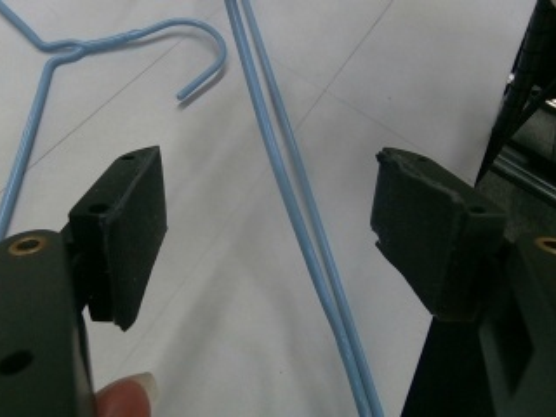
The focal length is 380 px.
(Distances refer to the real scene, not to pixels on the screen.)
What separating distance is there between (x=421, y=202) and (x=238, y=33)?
0.653 feet

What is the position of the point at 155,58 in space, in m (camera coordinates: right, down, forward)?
(-0.074, -0.090, 0.220)

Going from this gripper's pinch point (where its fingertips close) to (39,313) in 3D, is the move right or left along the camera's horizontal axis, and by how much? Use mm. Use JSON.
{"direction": "left", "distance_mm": 32}

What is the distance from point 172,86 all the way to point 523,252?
19.3cm

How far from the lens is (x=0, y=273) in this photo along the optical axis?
62 mm

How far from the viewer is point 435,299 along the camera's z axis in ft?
0.30

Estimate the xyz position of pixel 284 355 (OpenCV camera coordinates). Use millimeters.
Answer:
(2, 63, 163)

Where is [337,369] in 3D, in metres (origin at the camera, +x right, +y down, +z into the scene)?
(0.026, 0.070, 0.167)

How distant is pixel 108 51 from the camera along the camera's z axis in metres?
0.21

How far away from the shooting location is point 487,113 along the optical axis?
0.27 m

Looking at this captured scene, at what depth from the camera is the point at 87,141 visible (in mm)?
183

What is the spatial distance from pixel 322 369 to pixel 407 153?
0.10 m

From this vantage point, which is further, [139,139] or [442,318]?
[139,139]

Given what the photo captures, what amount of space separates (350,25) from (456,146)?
117 millimetres

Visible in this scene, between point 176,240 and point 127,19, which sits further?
point 127,19

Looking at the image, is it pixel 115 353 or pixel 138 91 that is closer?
pixel 115 353

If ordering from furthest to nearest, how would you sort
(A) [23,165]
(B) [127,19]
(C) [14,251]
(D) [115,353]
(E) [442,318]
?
1. (B) [127,19]
2. (A) [23,165]
3. (D) [115,353]
4. (E) [442,318]
5. (C) [14,251]

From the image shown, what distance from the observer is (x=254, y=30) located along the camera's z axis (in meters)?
0.25

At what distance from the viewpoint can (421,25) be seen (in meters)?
0.30

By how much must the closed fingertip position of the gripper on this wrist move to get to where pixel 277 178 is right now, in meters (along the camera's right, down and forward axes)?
(0.004, -0.012, 0.096)

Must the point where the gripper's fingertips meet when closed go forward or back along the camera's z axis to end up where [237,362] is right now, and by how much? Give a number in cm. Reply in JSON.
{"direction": "forward", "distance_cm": 4.9}

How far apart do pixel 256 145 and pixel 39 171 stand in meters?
0.11

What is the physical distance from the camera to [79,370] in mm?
48

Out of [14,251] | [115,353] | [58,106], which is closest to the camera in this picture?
[14,251]

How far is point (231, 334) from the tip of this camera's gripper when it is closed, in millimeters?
81

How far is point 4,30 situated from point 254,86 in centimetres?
14.6

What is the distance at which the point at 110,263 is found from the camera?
0.07 metres
